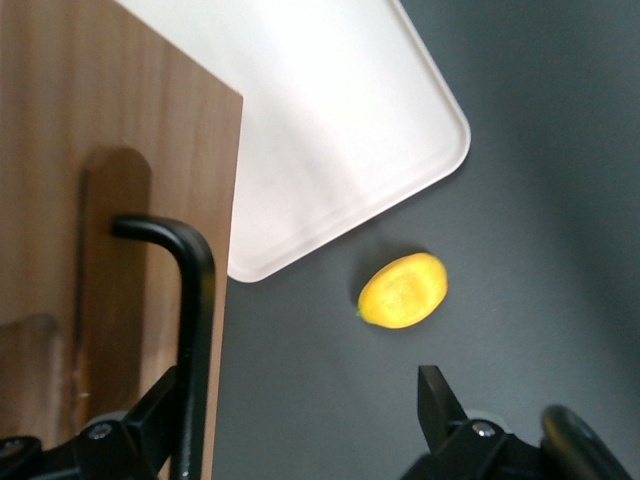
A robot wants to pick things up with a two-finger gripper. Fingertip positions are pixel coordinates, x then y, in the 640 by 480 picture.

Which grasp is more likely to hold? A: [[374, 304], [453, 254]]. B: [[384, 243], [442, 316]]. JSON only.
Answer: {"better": "B", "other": "finger_hits_object"}

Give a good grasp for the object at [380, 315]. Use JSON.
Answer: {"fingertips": [[374, 258], [427, 319]]}

